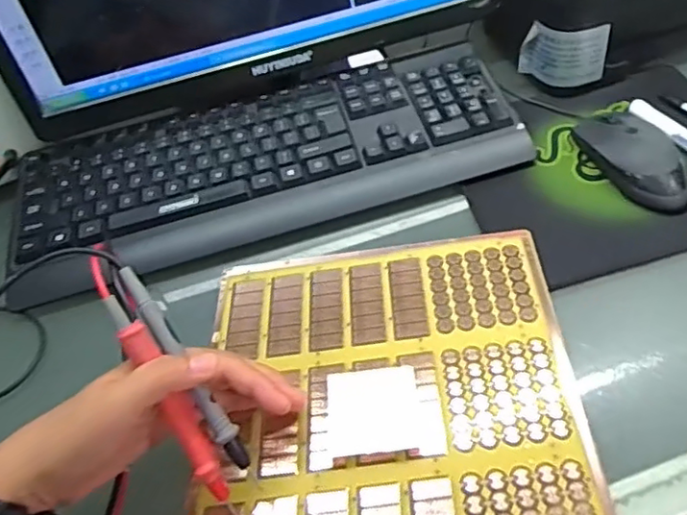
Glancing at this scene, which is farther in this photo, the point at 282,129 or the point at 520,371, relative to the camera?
the point at 282,129

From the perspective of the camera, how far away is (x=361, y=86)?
1.851 ft

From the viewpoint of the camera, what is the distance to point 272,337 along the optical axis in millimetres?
463

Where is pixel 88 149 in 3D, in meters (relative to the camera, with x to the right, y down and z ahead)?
(-0.222, -0.097, 0.557)

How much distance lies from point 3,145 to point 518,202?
44.9cm

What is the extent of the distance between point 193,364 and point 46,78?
29.8 centimetres

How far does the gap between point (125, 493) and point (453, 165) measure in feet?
1.076

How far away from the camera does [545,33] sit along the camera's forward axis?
53.2 centimetres

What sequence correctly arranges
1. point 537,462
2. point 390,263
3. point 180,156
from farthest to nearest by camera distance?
point 180,156
point 390,263
point 537,462

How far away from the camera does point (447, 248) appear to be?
0.481m

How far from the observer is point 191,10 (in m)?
0.971

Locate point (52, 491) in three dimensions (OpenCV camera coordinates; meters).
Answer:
(-0.146, 0.115, 0.354)

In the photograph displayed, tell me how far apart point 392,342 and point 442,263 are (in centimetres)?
7.4

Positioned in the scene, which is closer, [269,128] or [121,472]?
[121,472]

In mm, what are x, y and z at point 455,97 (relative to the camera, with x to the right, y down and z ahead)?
(102, -145, 543)

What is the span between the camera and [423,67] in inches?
22.52

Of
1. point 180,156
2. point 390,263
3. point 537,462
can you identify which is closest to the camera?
point 537,462

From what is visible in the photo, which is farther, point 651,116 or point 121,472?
point 651,116

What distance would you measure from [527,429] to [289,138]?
30.1 cm

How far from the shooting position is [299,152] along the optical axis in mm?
531

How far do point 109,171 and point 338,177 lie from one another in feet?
0.639

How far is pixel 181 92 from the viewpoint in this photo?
0.563 meters

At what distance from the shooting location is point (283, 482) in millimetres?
397
